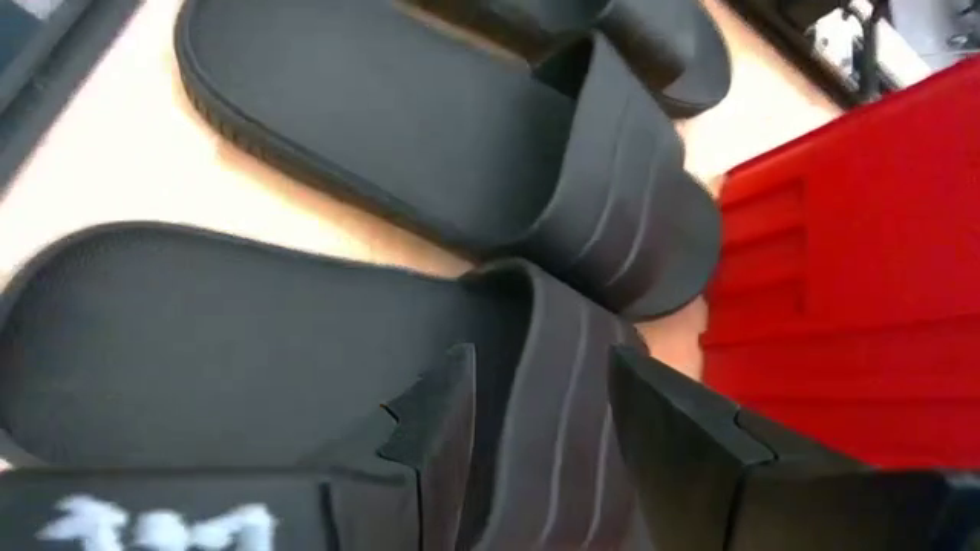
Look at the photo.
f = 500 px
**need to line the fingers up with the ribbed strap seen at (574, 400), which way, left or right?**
right

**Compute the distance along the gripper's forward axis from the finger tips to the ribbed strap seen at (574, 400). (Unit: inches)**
1.8

